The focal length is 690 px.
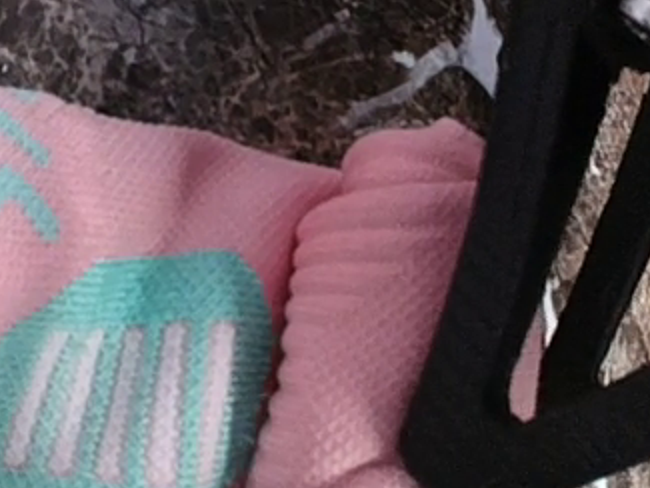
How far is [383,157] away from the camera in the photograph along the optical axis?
10.2 centimetres

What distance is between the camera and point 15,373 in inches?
3.17

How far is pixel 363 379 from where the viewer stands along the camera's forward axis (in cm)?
9.0

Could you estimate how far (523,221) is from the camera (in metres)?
0.078

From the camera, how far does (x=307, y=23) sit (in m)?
0.125

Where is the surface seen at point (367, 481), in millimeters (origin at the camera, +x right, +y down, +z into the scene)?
(5, 31, 87)

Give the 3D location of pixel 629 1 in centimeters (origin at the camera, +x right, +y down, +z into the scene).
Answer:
(3.3, -2.6, 6.6)

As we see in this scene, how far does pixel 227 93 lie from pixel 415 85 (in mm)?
42

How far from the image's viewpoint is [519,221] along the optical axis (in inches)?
3.10

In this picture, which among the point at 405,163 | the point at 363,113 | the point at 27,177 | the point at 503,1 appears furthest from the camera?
the point at 503,1

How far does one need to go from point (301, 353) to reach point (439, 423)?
0.068ft

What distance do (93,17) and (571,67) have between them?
75mm

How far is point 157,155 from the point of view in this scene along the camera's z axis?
3.71 inches

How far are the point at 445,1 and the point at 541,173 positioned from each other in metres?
0.083

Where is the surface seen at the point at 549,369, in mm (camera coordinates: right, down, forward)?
(43, 24, 126)

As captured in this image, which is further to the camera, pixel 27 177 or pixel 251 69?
pixel 251 69

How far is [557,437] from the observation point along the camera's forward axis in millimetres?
76

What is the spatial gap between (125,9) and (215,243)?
1.73 inches

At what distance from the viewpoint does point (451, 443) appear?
0.280ft

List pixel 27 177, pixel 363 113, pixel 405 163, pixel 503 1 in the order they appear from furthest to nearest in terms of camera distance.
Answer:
pixel 503 1 > pixel 363 113 > pixel 405 163 > pixel 27 177

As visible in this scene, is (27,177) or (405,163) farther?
(405,163)

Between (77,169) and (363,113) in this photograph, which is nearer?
(77,169)
